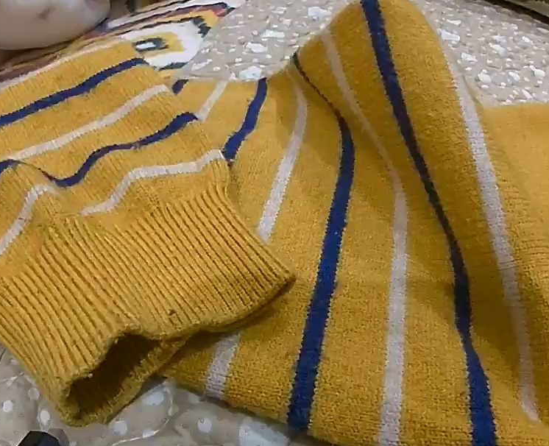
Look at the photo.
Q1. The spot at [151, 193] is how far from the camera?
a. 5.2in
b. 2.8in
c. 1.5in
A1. a.

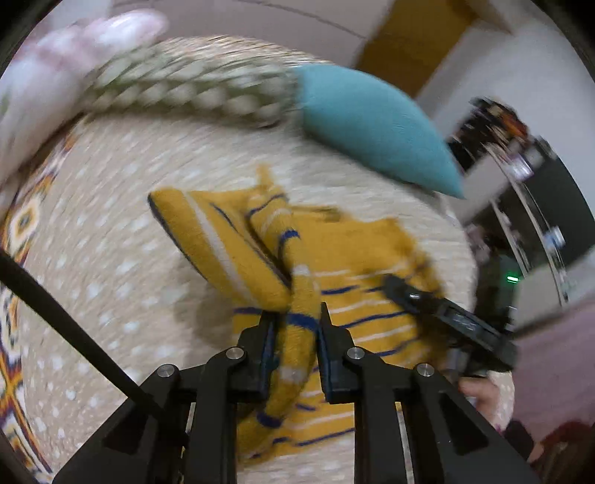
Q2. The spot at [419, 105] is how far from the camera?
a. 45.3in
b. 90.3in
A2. b.

